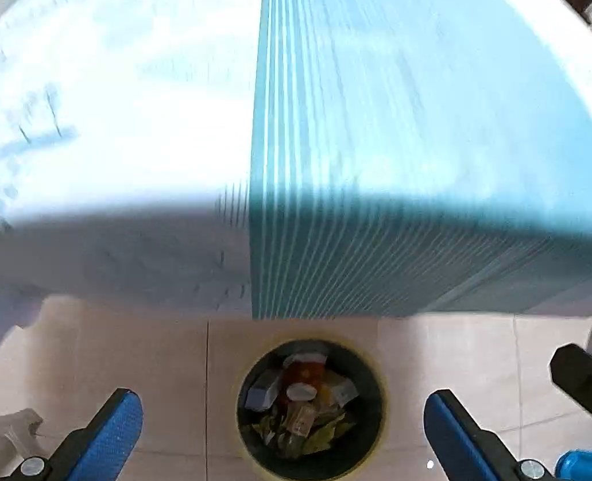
Measure the point at (476,146) to the bench @ (51,137), straight line. Answer: Roughly 17.9 cm
What depth does the camera see the point at (425,174) at? Answer: Roughly 12.3 cm
the depth at the bench @ (51,137)? Answer: Roughly 12.0 cm
Give me the range from the camera to the bin @ (309,412). Answer: Roughly 55.4 cm
Am I right that the point at (325,286) is closer to the camera than the point at (267,188), or not? Answer: No
The point at (336,415) or the point at (117,69): which one is farther away from the camera? Answer: The point at (336,415)
i need the depth for the point at (476,146) Answer: Roughly 13.4 cm
Along the viewing direction, how far away is the point at (168,214)? Answer: Roughly 11.3 cm
